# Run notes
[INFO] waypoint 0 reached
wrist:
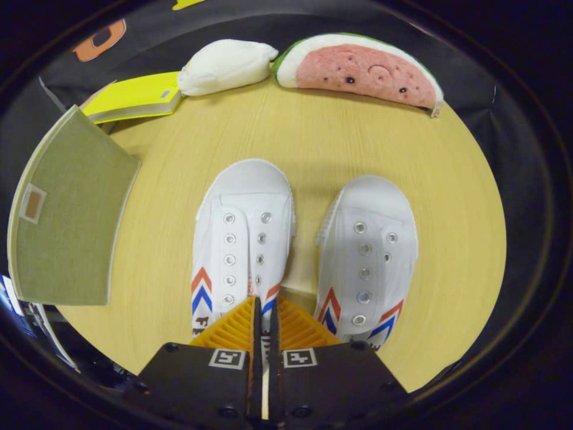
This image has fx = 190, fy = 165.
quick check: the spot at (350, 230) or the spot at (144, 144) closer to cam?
the spot at (350, 230)
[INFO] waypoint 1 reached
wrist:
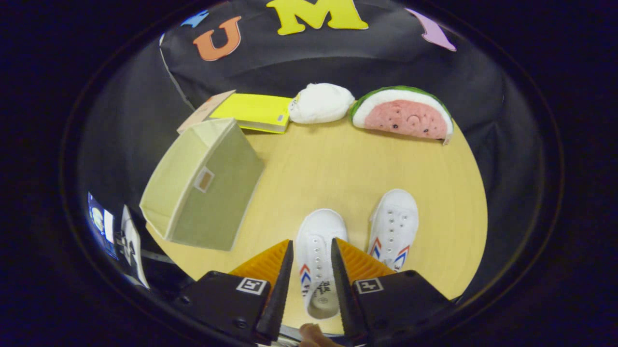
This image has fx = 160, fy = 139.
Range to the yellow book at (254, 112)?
42.3 cm
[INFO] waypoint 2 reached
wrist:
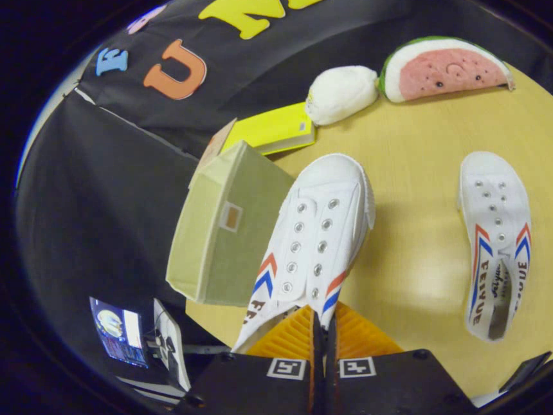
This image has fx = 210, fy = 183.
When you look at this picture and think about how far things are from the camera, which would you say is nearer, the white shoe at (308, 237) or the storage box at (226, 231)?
the white shoe
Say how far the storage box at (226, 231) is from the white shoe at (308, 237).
15.3 cm
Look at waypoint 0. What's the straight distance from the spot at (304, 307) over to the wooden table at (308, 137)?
21.4 cm
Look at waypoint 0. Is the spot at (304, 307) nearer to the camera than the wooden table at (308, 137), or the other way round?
the spot at (304, 307)
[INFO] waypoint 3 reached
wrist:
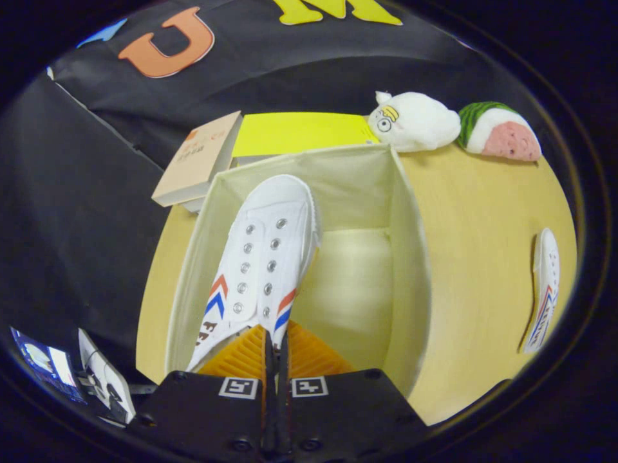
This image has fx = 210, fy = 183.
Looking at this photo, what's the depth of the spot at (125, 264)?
53.1 cm
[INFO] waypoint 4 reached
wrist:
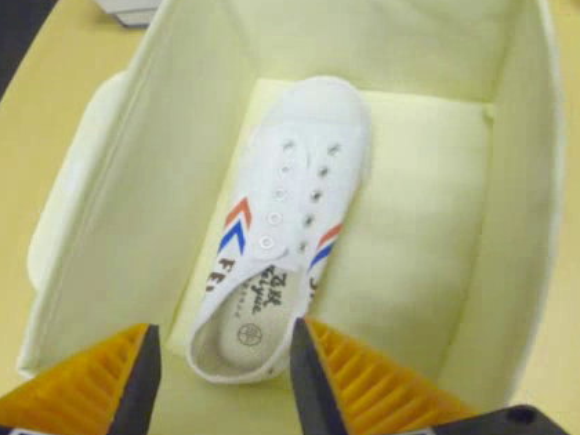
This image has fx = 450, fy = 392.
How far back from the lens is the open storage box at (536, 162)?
17.7 cm
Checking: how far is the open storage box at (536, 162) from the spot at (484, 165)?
12.8 cm
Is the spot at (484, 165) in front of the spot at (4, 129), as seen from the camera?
yes
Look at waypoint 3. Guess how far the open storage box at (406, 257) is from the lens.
17.8 cm
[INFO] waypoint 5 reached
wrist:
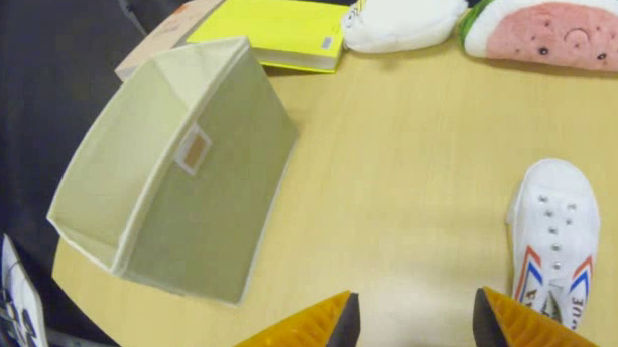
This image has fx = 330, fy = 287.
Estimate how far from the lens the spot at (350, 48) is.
46.2 cm
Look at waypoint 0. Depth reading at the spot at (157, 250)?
17.7 cm
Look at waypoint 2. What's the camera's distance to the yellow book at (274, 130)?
49.7 cm
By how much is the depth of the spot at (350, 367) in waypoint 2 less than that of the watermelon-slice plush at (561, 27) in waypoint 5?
22.2 cm
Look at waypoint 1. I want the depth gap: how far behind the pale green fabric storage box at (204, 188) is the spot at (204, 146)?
14.5 cm
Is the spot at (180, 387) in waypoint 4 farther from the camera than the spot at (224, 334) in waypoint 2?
no
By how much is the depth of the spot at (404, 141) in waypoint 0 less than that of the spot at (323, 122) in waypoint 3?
14.8 cm
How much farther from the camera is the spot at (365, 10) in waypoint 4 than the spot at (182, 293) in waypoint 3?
9.4 cm
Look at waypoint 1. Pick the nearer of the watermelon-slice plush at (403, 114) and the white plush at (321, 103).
the watermelon-slice plush
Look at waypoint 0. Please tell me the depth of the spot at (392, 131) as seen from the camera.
22.3 cm
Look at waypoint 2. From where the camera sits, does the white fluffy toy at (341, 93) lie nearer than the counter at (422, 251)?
no
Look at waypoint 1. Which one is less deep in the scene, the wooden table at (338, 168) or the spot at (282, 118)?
the wooden table at (338, 168)
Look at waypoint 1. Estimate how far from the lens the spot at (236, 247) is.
26.2 cm
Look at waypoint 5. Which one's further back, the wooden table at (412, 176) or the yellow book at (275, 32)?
the yellow book
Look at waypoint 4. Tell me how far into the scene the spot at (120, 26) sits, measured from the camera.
40.9 cm
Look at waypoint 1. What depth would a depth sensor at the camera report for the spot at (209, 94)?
59.2 cm
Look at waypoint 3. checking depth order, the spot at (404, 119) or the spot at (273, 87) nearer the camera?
the spot at (404, 119)
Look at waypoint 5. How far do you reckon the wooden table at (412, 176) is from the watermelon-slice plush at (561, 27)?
29.4 cm
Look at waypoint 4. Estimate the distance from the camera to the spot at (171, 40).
21.1 cm
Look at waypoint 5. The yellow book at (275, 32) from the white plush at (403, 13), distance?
21.6 cm
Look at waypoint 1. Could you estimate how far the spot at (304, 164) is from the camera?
35.3 cm
